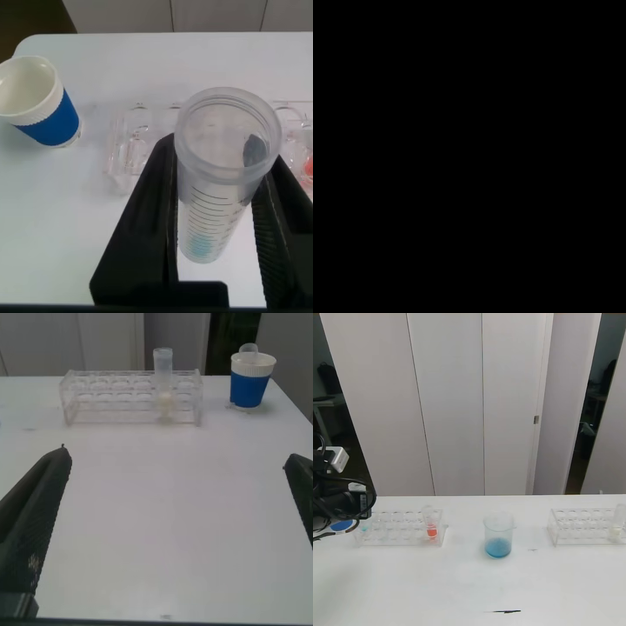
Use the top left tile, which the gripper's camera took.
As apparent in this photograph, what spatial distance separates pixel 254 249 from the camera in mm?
282

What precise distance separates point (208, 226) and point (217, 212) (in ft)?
0.050

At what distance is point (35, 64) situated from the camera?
308 millimetres

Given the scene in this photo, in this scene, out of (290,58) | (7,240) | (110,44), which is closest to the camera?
(7,240)

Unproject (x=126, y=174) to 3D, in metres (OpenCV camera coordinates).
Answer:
(-0.034, 0.022, 0.332)

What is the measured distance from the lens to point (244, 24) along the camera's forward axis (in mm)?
1197

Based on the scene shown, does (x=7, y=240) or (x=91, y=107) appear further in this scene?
(x=91, y=107)

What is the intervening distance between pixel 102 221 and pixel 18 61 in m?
0.192

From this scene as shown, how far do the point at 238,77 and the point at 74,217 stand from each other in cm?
27.2

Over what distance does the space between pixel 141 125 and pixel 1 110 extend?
0.459 ft

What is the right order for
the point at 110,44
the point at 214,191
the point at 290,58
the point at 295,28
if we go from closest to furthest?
the point at 214,191 < the point at 290,58 < the point at 110,44 < the point at 295,28

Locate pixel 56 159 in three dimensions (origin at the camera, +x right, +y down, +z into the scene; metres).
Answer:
(-0.121, 0.004, 0.360)

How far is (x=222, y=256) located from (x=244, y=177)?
0.224 metres

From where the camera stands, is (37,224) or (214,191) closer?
(214,191)

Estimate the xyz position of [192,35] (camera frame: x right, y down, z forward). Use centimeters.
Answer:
(5.4, -18.0, 41.3)

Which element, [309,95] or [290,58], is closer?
[309,95]

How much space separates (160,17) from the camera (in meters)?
1.178

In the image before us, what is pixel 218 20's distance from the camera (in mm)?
1192

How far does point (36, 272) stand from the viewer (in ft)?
1.008

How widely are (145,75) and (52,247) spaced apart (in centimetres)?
24.4

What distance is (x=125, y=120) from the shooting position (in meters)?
0.291

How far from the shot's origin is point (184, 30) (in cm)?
125.3

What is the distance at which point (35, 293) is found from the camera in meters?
0.299
